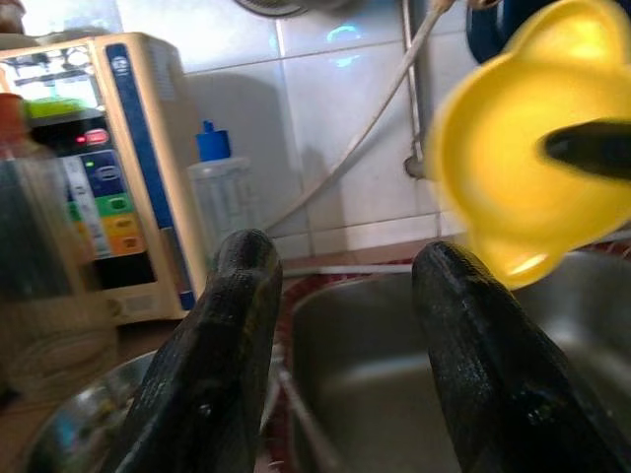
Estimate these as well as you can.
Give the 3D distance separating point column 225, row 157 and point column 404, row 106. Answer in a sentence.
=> The distance is about 275 millimeters.
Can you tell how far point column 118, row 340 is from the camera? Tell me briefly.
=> 395 millimeters, roughly.
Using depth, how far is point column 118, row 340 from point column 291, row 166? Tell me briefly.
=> About 300 millimeters.
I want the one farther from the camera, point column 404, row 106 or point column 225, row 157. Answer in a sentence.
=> Point column 404, row 106, it's more distant.
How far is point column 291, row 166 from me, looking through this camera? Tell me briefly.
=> Maybe 548 millimeters.
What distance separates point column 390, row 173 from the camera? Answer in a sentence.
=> I'd say 560 millimeters.
